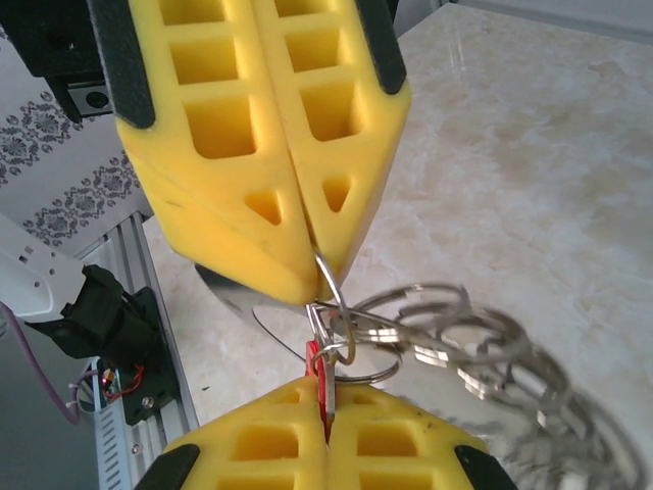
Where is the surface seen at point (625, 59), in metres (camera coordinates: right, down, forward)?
(0.375, -0.238, 0.498)

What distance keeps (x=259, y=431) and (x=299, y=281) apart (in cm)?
2.9

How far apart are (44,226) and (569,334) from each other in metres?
0.787

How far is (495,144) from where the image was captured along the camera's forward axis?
50.2cm

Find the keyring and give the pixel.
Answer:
(449, 331)

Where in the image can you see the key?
(318, 363)

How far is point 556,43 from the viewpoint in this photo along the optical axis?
56.6 cm

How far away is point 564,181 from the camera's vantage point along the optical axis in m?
0.432

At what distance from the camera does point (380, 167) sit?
70 mm

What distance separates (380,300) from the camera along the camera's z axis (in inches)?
16.74

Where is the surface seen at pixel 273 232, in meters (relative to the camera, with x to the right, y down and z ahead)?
(-0.008, -0.003, 0.064)

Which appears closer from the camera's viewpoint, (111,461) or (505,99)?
(111,461)

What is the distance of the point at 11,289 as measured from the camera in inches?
14.32

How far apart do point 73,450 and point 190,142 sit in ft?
1.865

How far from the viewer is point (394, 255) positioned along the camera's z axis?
463 mm

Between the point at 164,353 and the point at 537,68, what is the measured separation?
2.059 feet

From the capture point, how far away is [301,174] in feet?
0.216

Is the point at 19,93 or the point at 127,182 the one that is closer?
the point at 19,93

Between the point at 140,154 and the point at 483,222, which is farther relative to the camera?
the point at 483,222
